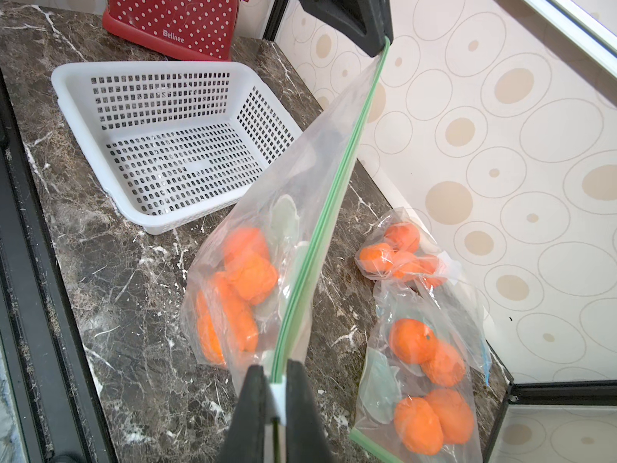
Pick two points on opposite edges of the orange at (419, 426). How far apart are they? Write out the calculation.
Real size ~ 6.5 cm
Edges: (400, 438), (437, 416)
Size in pixels = sqrt((437 - 400)**2 + (438 - 416)**2) = 43 px
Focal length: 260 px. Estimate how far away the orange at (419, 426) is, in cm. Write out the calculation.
Depth = focal length * real size / size in pixels = 260 * 6.5 / 43 = 39.3 cm
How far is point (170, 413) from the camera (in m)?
0.312
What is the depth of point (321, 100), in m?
0.838
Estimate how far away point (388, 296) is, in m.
0.500
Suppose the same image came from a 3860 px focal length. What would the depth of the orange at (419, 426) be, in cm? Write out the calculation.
Depth = focal length * real size / size in pixels = 3860 * 6.5 / 43 = 583.5 cm
